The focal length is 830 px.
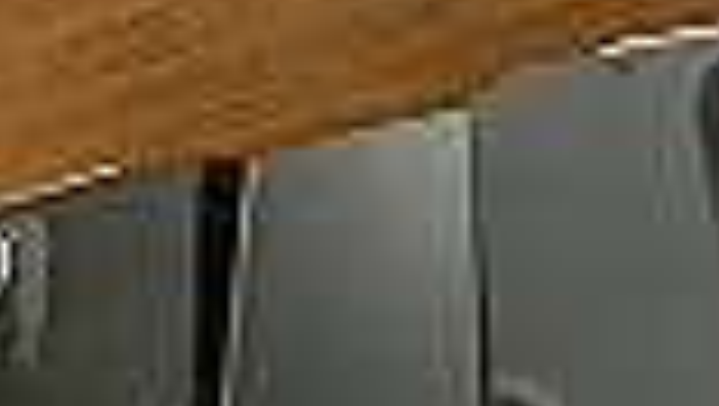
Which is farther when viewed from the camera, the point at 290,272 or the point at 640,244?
the point at 290,272

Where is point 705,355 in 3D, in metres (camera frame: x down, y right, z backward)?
(0.074, 0.168, -0.385)

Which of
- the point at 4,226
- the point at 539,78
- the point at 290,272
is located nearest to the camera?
the point at 539,78

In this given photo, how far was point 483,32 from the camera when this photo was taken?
0.766m

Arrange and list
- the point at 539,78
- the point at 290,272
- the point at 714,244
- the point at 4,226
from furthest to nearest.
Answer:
the point at 4,226
the point at 290,272
the point at 539,78
the point at 714,244

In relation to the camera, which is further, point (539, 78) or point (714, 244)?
point (539, 78)

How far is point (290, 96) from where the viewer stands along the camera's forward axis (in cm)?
84.9

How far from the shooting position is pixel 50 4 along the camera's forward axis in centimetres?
98.6

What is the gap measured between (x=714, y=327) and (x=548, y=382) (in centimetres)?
8.6

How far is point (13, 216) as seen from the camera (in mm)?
633

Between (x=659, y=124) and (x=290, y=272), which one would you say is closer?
(x=659, y=124)

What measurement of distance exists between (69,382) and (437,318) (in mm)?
252

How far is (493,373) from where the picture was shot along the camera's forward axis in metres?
0.425

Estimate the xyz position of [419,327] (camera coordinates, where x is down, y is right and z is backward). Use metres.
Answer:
(0.074, 0.036, -0.487)

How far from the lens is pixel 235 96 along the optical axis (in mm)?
880

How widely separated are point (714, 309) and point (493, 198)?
0.134 metres

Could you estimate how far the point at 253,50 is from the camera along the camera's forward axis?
0.879 m

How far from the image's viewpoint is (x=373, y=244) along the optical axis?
0.523 metres

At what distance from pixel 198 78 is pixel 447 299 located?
494 mm

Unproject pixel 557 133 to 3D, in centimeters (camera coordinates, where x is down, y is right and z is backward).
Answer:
(-3.8, 11.0, -45.9)

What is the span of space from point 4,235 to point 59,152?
364mm

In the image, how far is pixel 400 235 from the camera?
1.692ft

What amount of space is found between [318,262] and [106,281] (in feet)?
0.482
